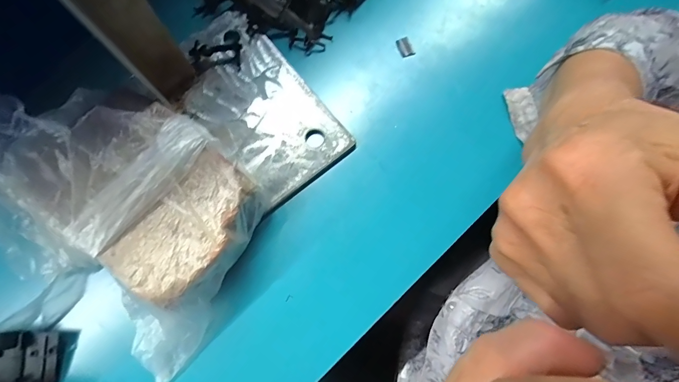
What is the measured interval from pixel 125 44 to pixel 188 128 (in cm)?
7.6

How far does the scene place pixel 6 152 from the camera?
0.256 metres

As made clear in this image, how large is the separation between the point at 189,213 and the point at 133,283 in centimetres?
6.0

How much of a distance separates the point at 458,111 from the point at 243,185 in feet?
0.726

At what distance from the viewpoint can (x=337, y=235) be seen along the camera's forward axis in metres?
0.342

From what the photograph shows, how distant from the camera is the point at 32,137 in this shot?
0.262m

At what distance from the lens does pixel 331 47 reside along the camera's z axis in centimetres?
36.8

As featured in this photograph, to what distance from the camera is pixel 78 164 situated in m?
0.261

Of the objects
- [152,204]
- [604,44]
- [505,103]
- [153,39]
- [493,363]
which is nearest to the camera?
[493,363]

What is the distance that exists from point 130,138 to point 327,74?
187 mm

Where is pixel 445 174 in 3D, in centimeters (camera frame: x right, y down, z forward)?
(10.0, -1.5, 33.7)

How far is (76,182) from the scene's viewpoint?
0.256 m

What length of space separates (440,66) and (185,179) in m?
0.264

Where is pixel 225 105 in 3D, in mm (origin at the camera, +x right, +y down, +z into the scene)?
(-111, -84, 348)

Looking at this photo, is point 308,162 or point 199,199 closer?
point 199,199

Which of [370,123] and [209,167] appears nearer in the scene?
[209,167]

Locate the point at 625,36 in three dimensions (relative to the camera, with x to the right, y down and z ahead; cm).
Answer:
(17.5, -9.5, 21.9)

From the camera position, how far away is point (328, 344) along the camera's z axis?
1.086ft

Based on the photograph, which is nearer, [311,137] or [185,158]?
[185,158]

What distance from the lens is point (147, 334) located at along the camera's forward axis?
0.920 feet

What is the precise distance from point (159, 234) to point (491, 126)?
303mm

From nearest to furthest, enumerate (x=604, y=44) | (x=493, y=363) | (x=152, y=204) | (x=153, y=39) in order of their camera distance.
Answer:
(x=493, y=363) < (x=604, y=44) < (x=152, y=204) < (x=153, y=39)

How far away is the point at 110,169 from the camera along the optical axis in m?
0.264
